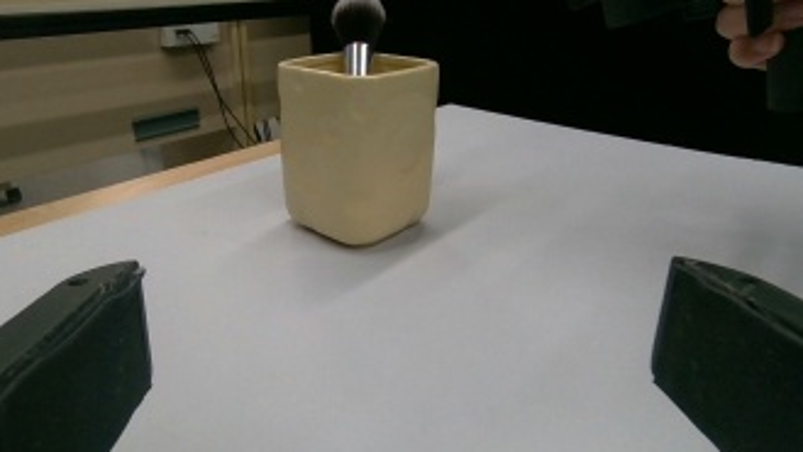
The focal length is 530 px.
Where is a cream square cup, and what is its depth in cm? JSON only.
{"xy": [357, 118], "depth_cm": 29.9}
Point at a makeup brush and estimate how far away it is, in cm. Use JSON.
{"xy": [357, 18], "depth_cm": 35.3}
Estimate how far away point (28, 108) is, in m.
1.28
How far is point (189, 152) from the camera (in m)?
1.69
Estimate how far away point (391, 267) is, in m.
0.33
